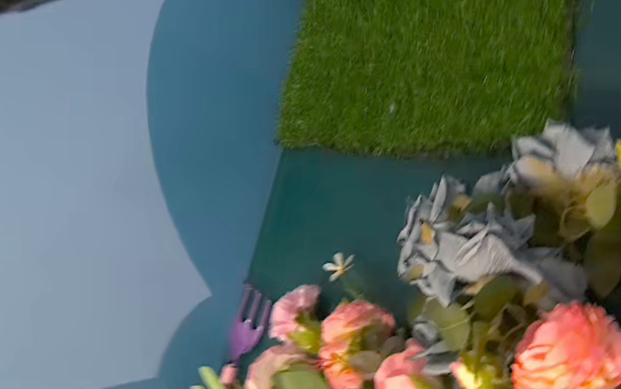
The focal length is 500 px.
Input: What's the range from the camera to the spot at pixel [271, 73], in millimeters?
Output: I'd estimate 843 mm.
Input: What's the range from the camera to the spot at pixel [99, 154], in millimeters?
Output: I'd estimate 739 mm.
Input: What's the range from the camera to the spot at pixel [592, 161], in millimeters?
Output: I'd estimate 332 mm.
Input: What's the range from the camera to the spot at pixel [386, 55], in millimeters?
Output: I'd estimate 649 mm.
Input: What's the range from the camera to the spot at pixel [607, 276], in millimeters?
Output: I'd estimate 341 mm.
Input: What's the range from the camera to the spot at pixel [262, 339], in millimeters?
Output: I'd estimate 720 mm.
